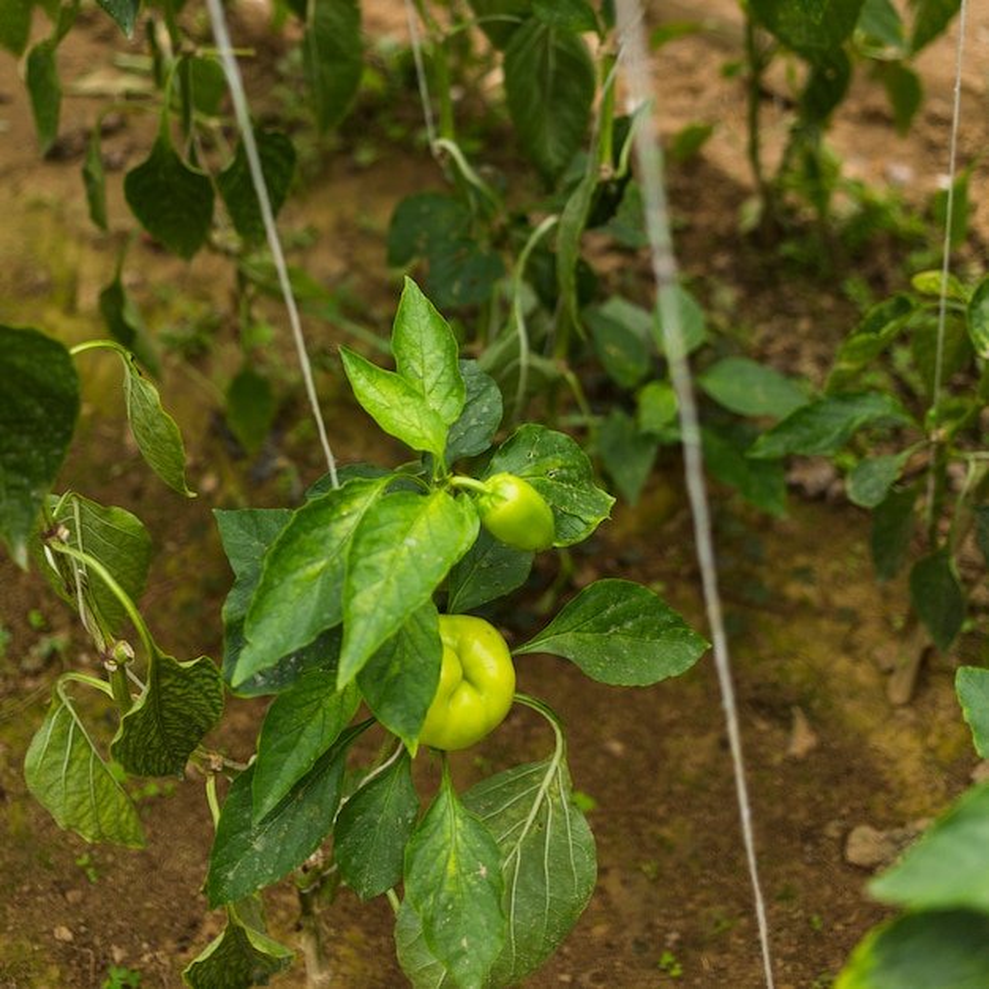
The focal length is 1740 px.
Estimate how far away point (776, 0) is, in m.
1.151
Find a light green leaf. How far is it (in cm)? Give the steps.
Pixel: (304, 577)
Endpoints: (237, 688), (359, 477)
Span in the image = sqrt((359 - 237)^2 + (688 - 477)^2) = 244 px
Physical span ≈ 11.8 cm
Distance from the camera = focal length * physical span / span in the image = 1740 * 11.8 / 244 = 84.1 cm
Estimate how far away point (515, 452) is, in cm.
94.3
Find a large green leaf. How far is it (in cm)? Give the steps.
Pixel: (457, 887)
Endpoints: (444, 767), (473, 985)
Span in the image = sqrt((473 - 444)^2 + (985 - 767)^2) = 220 px
Physical span ≈ 11.5 cm
Distance from the camera = focal length * physical span / span in the image = 1740 * 11.5 / 220 = 91.0 cm
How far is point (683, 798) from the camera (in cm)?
130.7
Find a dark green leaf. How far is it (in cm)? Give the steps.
Pixel: (620, 635)
Endpoints: (518, 646), (706, 645)
Span in the image = sqrt((706 - 518)^2 + (646 - 645)^2) = 188 px
Physical span ≈ 10.4 cm
Distance from the camera = focal length * physical span / span in the image = 1740 * 10.4 / 188 = 96.3 cm
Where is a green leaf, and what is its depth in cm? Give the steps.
Pixel: (536, 860)
Endpoints: (533, 763), (539, 966)
Span in the image = sqrt((539 - 533)^2 + (966 - 763)^2) = 203 px
Physical span ≈ 11.5 cm
Distance from the camera = focal length * physical span / span in the image = 1740 * 11.5 / 203 = 98.6 cm
